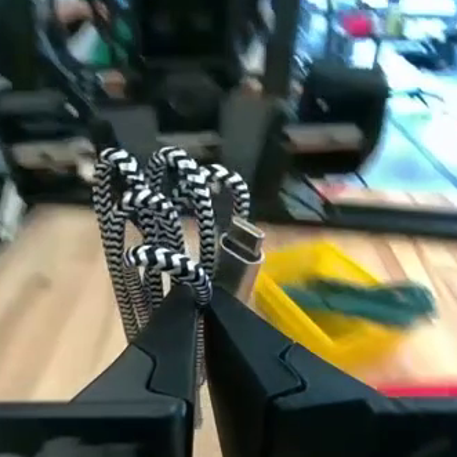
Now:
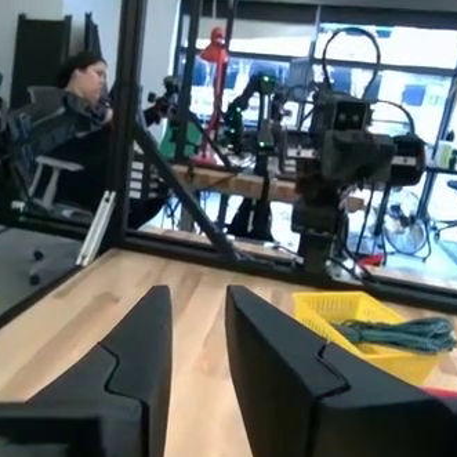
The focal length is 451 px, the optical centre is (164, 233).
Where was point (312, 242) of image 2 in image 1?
[265, 175]
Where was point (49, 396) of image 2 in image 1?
on the gripper
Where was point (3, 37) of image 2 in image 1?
out of view
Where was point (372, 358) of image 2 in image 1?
[342, 345]
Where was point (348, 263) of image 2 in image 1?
[305, 192]
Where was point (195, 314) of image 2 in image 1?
hidden
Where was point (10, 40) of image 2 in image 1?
out of view
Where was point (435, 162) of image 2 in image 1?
[385, 28]
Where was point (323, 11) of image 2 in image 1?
out of view
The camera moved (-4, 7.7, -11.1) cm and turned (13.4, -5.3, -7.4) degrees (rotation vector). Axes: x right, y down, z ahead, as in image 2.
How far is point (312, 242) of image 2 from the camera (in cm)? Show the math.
Match in image 1: (265, 175)
Lens distortion: small
With the camera's turn undone = (265, 175) rotated by (-13.4, 5.3, 7.4) degrees = (310, 297)
Shift in y = 297 - 242 = 55 px
Pixels from centre = 297 - 233 = 64 px
Depth = (focal length * move down - pixels from centre * move ahead) / shift = (451 * 7.7 - 64 * (-11.1)) / 55 = (3472.7 - (-710.4)) / 55 = 4183.1 / 55 = 76.1 cm
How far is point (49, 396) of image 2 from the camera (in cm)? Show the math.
Match in image 1: it moves with the camera, so can't triangulate
Depth: about 6.0 cm
